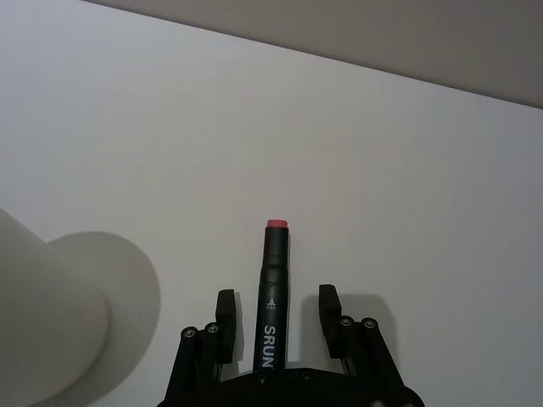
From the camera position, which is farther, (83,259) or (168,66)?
(168,66)

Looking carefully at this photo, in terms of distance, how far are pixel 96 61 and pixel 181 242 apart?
16.4 centimetres

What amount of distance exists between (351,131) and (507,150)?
0.335 ft

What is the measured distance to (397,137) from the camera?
223mm

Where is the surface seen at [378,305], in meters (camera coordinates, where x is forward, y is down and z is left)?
(0.190, 0.058, -0.062)

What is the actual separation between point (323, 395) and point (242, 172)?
145mm

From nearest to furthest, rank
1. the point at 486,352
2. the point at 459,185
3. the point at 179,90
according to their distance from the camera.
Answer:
the point at 486,352
the point at 459,185
the point at 179,90

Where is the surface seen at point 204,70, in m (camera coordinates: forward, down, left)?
(0.249, -0.099, 0.049)

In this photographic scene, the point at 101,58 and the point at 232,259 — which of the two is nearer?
the point at 232,259

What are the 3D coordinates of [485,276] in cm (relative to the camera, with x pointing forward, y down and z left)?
(19.9, 4.4, -12.9)

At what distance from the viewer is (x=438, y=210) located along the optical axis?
0.687 ft

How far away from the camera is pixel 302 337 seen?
183 mm

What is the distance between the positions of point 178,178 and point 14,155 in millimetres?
120

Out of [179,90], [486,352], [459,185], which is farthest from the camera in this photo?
[179,90]

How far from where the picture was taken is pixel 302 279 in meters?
0.195

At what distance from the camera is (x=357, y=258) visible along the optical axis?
200 millimetres

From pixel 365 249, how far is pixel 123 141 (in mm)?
180

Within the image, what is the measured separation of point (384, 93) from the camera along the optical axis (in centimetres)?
23.2

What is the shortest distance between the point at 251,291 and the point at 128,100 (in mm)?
166

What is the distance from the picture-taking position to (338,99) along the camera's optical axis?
0.233 m

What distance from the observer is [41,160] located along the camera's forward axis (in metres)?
0.231

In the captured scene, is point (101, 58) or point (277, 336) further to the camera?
point (101, 58)

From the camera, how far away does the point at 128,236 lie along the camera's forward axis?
0.694ft
